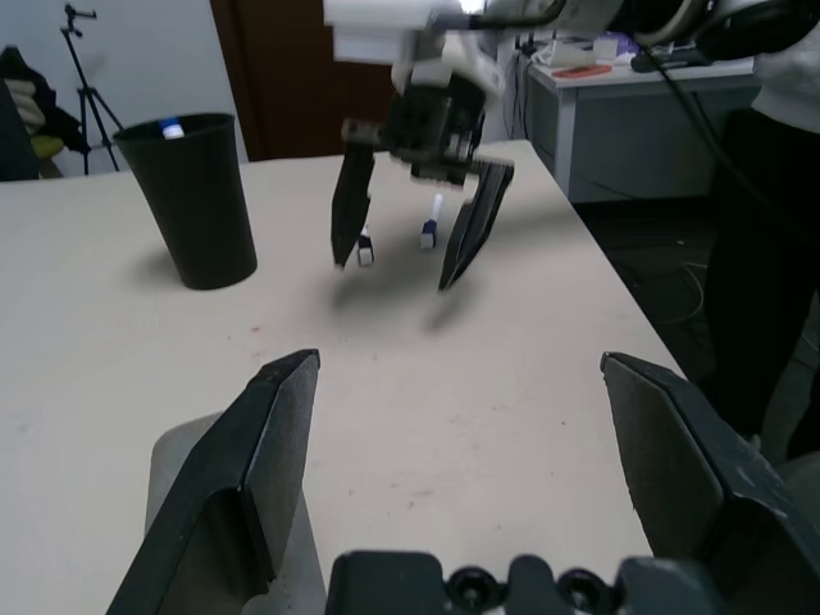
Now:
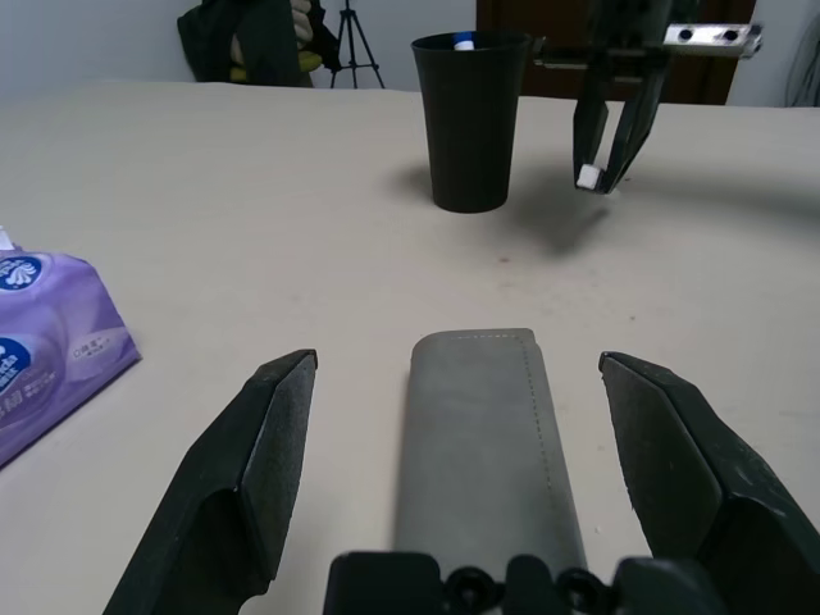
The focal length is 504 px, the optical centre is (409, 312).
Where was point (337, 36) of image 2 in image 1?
[79, 116]
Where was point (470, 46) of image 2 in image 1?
[179, 131]
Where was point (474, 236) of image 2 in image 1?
[226, 311]
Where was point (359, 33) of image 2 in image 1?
[106, 111]
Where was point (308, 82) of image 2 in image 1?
[50, 169]
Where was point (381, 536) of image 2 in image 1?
out of view
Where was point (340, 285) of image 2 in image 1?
[80, 397]
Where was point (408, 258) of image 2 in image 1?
[157, 349]
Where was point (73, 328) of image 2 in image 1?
out of view
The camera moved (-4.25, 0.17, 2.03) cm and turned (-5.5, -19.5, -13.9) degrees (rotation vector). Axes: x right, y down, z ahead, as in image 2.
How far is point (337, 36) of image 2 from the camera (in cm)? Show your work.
In image 1: (79, 116)
Lens distortion: small
With the camera's turn undone = (79, 116) rotated by (5.5, 19.5, 13.9) degrees = (330, 39)
Shift in x = 330 - 337 = -7 px, too small to triangulate
Depth ≈ 223.1 cm
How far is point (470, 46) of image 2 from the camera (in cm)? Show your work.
In image 1: (179, 131)
Lens distortion: small
With the camera's turn undone = (179, 131) rotated by (5.5, 19.5, 13.9) degrees = (410, 62)
Shift in x = 410 - 470 = -60 px
Pixels from centre = 410 - 409 = 1 px
Depth = (focal length · move right - pixels from centre · move ahead) / shift = (504 · (-4.25) - 1 · 2.03) / (-60) = (-2142 - 2.03) / (-60) = -2144.03 / (-60) = 35.7 cm
